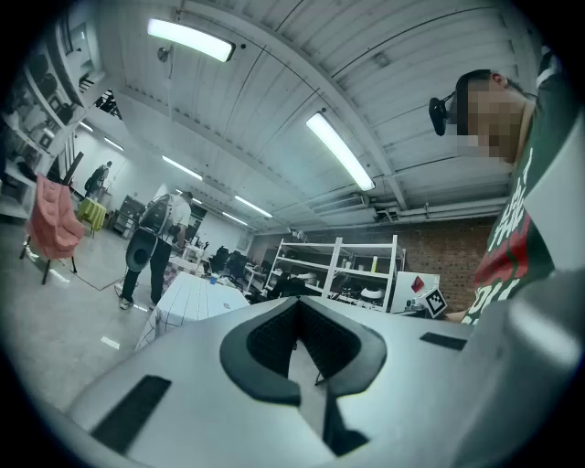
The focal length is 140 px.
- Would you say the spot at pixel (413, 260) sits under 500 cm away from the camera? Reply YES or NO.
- YES
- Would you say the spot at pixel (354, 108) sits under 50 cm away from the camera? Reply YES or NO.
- NO
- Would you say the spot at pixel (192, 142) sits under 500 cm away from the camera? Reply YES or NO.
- YES
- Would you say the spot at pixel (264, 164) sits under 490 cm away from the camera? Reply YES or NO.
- YES
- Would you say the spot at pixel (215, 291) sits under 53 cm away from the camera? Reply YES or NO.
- NO
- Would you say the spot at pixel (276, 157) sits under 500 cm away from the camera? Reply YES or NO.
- YES
